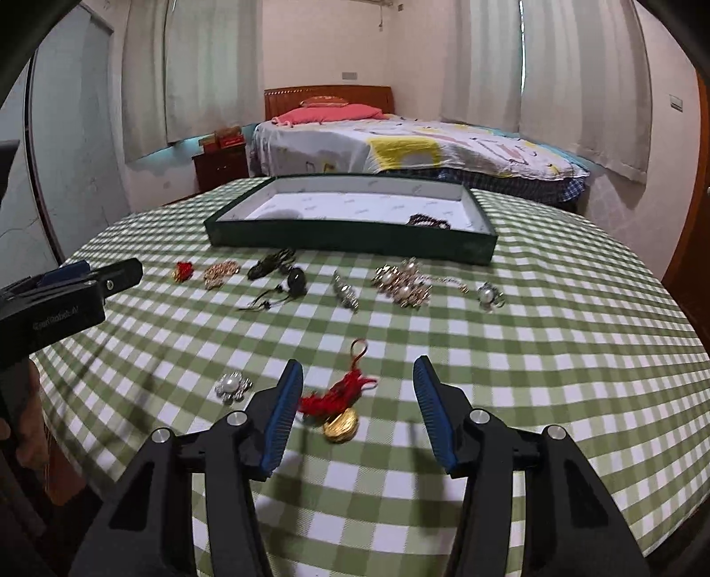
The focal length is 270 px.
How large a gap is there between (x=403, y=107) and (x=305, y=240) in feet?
9.398

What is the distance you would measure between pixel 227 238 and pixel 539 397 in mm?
337

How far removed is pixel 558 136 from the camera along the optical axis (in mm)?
1067

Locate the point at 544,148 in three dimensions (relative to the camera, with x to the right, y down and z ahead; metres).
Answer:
(1.113, -0.898, 1.164)

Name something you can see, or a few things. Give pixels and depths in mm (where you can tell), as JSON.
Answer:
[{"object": "silver clip", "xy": [347, 296], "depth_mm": 213}, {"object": "pearl brooch", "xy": [489, 294], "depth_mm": 201}, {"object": "black cord pendant", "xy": [296, 278]}]

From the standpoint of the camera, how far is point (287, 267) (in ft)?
0.812

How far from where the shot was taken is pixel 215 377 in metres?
0.156

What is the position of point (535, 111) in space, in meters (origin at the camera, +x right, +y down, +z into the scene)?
(1.123, -1.189, 1.143)

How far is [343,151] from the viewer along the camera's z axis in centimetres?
67.9

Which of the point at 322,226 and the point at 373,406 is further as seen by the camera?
the point at 322,226

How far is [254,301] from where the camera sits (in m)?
0.217

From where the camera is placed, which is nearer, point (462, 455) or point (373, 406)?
point (462, 455)

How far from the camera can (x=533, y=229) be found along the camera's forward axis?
33.9 cm

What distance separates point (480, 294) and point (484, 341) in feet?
0.147

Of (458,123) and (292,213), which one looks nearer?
(292,213)

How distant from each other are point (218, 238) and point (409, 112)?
278.5 cm

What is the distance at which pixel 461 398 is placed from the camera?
86 mm

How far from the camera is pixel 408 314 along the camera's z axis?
20.2cm
